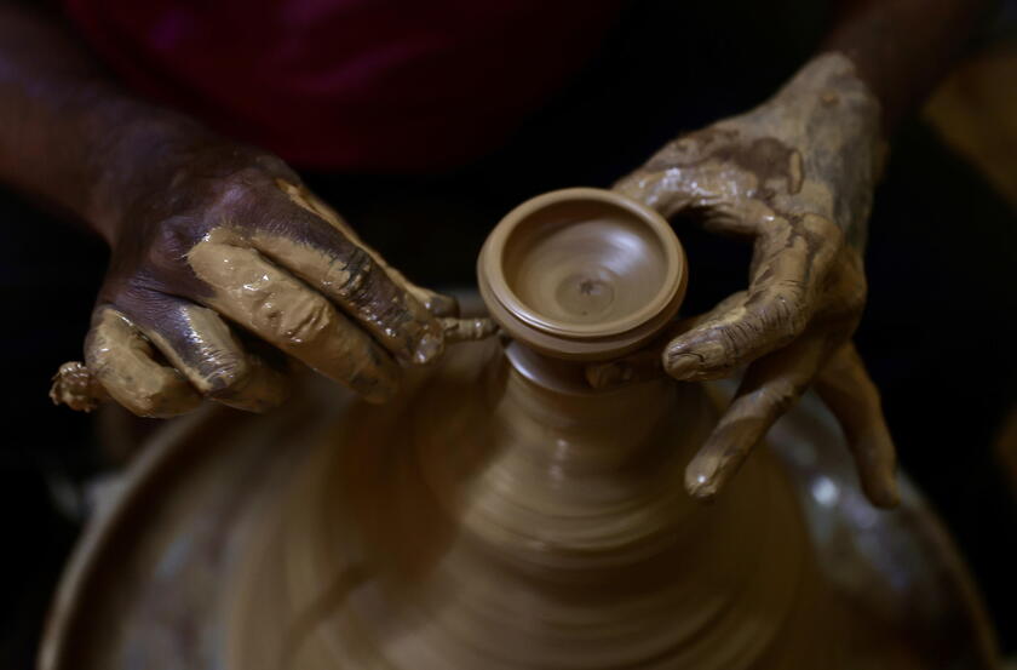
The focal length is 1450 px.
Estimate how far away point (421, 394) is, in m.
0.615
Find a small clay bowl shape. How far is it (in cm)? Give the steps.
Location: (581, 273)
Opposite edges: (477, 273), (685, 275)
Apparent size = sqrt((685 - 477)**2 + (275 - 273)**2) = 208 px
True size ~ 8.0 cm
Depth = focal length * true size / apparent size = 1450 * 8.0 / 208 = 55.8 cm
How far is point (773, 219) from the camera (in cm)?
58.4
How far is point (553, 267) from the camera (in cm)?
56.6
